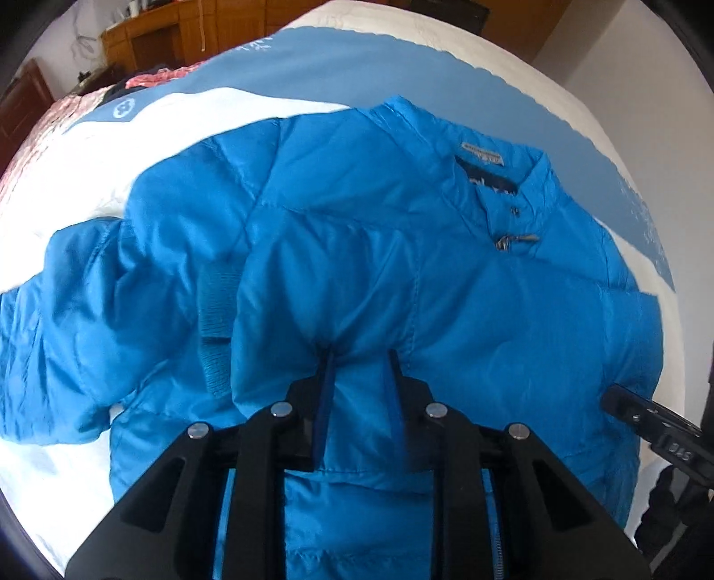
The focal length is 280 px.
<question>What's the range from the camera to the surface at (430, 208) (centimetres)? Just the number.</question>
<answer>15.9</answer>
<question>how far is the surface at (342, 433) from the surface at (200, 240) in real life
Report lengths in centimetres. Just the number.</question>
<answer>11.8</answer>
<question>what depth is the surface at (342, 433) at
Report lengths in centimetres. Just the number.</question>
<answer>10.9</answer>
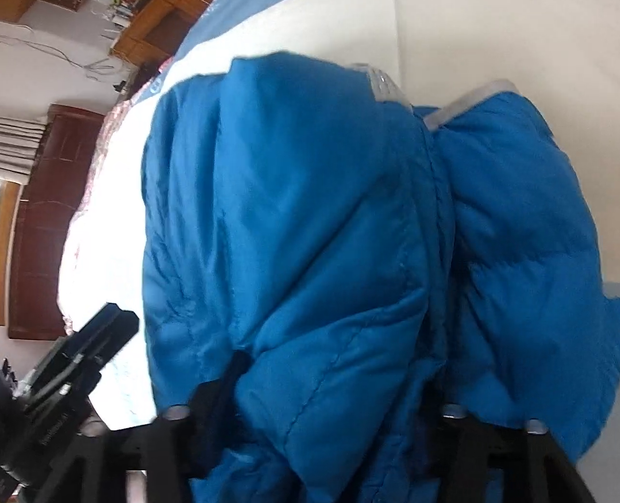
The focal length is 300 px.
<question>What's the range from the camera to the surface at (306, 436) (centimetres)? Just the number.</question>
<answer>7.1</answer>
<question>how far is the surface at (286, 87) from the surface at (421, 283) in real life
Report lengths in centimetres. Just the number.</question>
<answer>7.3</answer>
<question>what depth is the surface at (421, 283) at
Report lengths in centimetres. Just the number.</question>
<answer>8.6</answer>
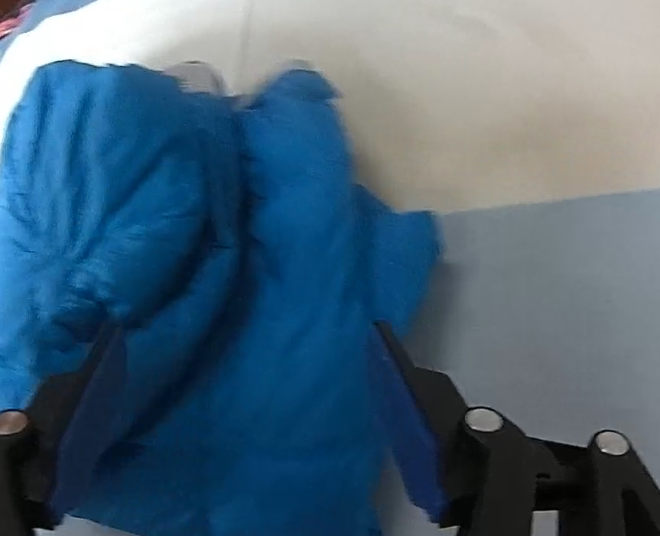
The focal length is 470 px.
<question>What's the range from the camera to the surface at (183, 251) (centimetres)? Just the number.</question>
<answer>20.9</answer>
<question>how far is the surface at (232, 329) from the surface at (183, 251) in real life
Report lengths in centimetres. Just the number.</question>
<answer>4.6</answer>
<question>what depth is the surface at (140, 518) at
Report lengths in centimetres. Just the number.</question>
<answer>20.8</answer>
